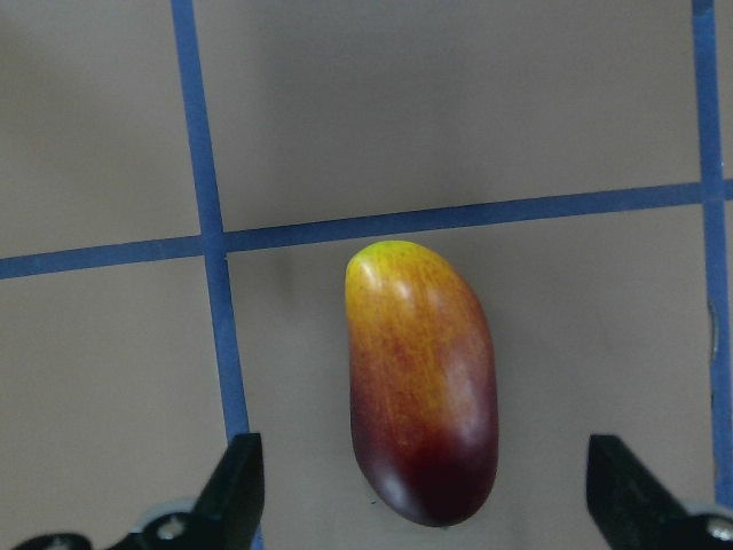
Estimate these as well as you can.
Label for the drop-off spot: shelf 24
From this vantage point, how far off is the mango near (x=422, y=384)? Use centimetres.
20.4
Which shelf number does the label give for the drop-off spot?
The label gives shelf 24.
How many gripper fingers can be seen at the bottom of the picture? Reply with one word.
Two
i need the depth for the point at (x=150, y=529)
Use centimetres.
10.1
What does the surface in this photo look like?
It is a plain greyish-beige surface marked with a grid of blue lines.
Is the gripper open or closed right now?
The gripper is open, with a wide gap between its two fingers.
